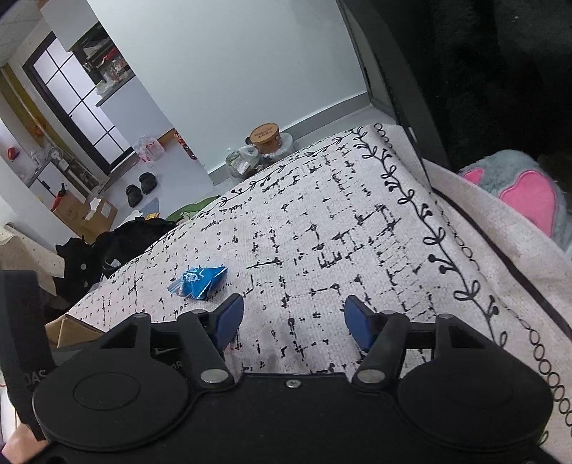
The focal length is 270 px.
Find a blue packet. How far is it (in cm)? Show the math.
Position in the image: (195, 282)
Endpoints: (196, 267), (198, 299)
Span in the image = sqrt((198 - 196)^2 + (299 - 267)^2) = 32 px
Physical span ≈ 3.1 cm
Depth = focal length * physical span / span in the image = 270 * 3.1 / 32 = 26.2 cm
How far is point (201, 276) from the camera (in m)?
0.247
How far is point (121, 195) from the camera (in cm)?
201.4
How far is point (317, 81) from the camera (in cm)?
113.8
